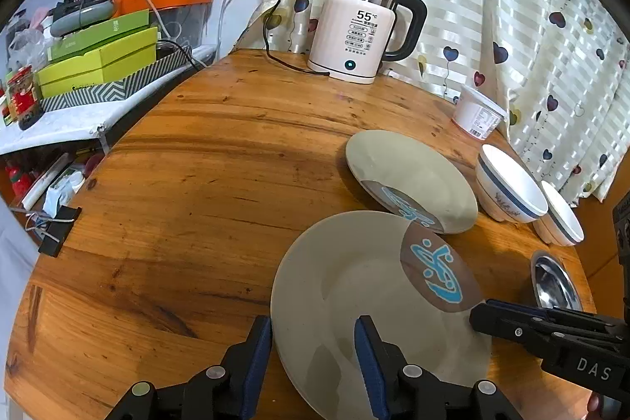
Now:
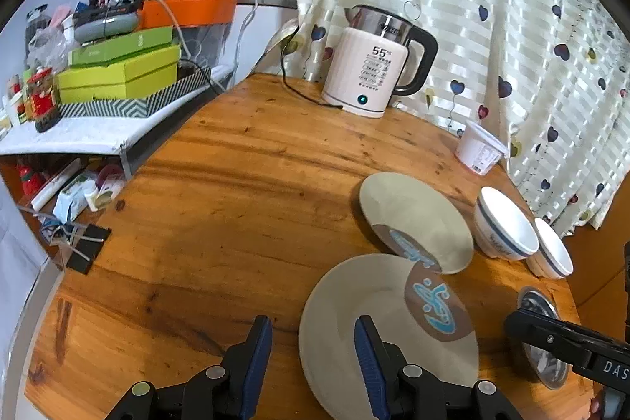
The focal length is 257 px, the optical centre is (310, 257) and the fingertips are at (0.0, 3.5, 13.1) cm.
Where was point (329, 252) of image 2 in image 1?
[311, 213]
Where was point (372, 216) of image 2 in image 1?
[360, 172]
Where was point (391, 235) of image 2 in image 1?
[383, 192]
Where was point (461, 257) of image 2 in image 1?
[464, 217]
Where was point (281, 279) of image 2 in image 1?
[255, 244]
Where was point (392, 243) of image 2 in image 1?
[384, 200]
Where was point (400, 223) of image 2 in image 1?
[393, 180]
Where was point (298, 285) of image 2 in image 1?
[275, 250]
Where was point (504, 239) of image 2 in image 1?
[511, 197]
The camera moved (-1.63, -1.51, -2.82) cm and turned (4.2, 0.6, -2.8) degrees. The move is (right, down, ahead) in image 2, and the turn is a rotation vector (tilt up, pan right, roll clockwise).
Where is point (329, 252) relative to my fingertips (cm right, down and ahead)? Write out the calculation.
Match in image 1: (311, 213)
Lens distortion: small
With the camera's turn undone = (311, 213) rotated by (-4.2, -0.6, 2.8) degrees = (310, 232)
Parallax in y = 232 - 252 = -20 px
Pixels from centre = 232 - 257 = -25 px
Depth = (focal length * move down - pixels from centre * move ahead) / parallax = (257 * (-1.51) - (-25) * (-2.82)) / (-20) = (-388.07 - 70.5) / (-20) = -458.57 / (-20) = 22.9 cm
Right of the camera = (x - centre x) * depth / focal length = (329 - 310) * 22.9 / 257 = 1.7 cm
Down from the camera = (y - centre y) * depth / focal length = (252 - 257) * 22.9 / 257 = -0.4 cm
From the fingertips = (right, down, depth) - fingertips = (1.7, -0.4, 22.9) - (0.0, 3.5, 13.1) = (1.7, -3.9, 9.8) cm
Between the fingers? no
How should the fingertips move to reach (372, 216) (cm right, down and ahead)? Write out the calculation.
Match in image 1: (360, 172)
Lens distortion: too large to triangulate
Depth ~ 24.6 cm
Right of the camera ~ 6.1 cm
Down from the camera ~ -4.1 cm
From the fingertips = (right, down, depth) - fingertips = (6.1, -4.1, 24.6) - (0.0, 3.5, 13.1) = (6.1, -7.6, 11.5) cm
Between the fingers? no
